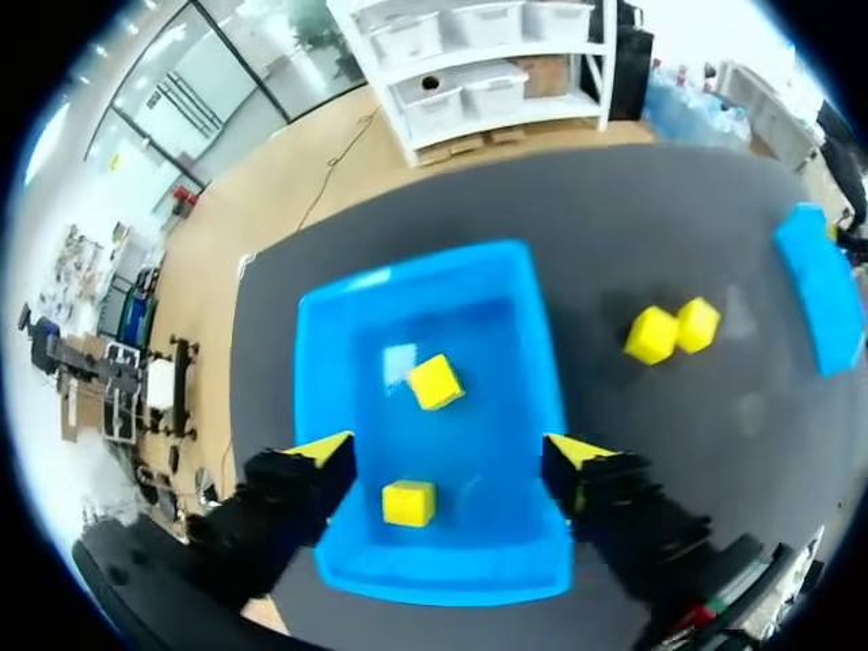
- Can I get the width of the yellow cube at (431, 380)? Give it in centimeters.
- 3.2 cm
